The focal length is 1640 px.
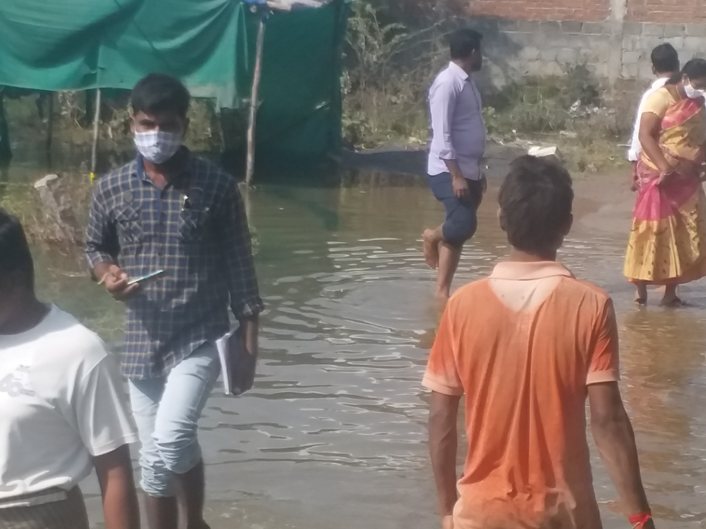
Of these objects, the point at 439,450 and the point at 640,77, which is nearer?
the point at 439,450

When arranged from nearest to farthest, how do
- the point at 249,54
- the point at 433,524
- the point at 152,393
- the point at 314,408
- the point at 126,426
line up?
1. the point at 126,426
2. the point at 152,393
3. the point at 433,524
4. the point at 314,408
5. the point at 249,54

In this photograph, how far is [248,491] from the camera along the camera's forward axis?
711 centimetres

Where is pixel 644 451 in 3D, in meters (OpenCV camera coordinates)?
(1.36, 0.87, 7.63)

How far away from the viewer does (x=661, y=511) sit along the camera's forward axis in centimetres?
679

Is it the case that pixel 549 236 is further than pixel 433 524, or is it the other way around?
pixel 433 524

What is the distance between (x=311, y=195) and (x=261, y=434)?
903 cm

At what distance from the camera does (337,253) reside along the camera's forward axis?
1330cm

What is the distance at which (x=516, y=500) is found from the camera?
3.92 m

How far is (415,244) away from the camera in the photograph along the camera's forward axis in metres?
13.9

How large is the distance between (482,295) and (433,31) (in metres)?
19.4

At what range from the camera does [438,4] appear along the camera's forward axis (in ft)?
76.6

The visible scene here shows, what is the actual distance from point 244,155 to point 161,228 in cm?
1359

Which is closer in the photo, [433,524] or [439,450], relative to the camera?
[439,450]

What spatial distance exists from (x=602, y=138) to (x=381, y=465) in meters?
13.6

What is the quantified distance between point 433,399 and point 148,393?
1725 mm

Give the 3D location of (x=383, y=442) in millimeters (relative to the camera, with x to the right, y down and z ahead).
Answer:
(143, 853, 7827)

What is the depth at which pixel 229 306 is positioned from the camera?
564 cm

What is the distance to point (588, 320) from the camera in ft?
12.8

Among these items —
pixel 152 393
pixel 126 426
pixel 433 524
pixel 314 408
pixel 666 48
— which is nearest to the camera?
pixel 126 426

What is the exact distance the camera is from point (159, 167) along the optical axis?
216 inches

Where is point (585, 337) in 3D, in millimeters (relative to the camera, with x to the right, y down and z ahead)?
(549, 173, 3890)

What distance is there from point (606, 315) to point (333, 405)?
4694 mm
